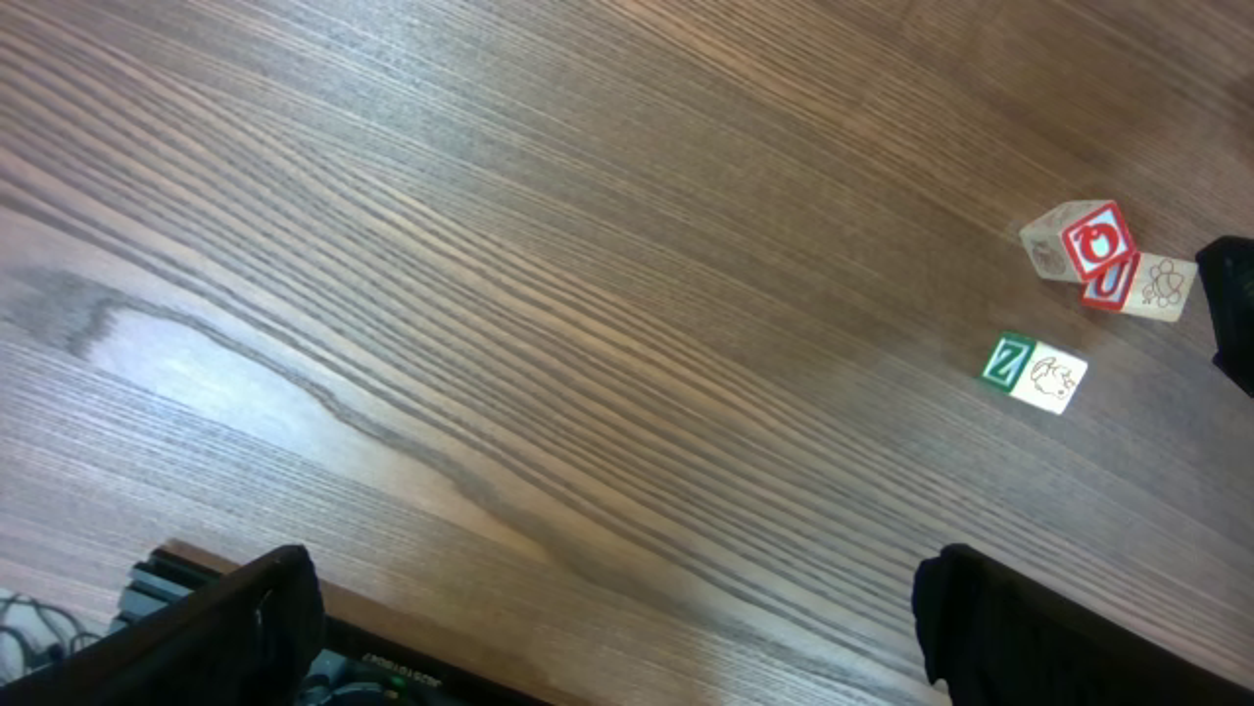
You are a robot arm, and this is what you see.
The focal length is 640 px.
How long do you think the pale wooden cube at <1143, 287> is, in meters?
0.044 m

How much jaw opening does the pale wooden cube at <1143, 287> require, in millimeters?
30 mm

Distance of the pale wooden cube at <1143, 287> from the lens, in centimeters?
30.6 cm

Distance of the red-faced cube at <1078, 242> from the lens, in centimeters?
30.1 cm

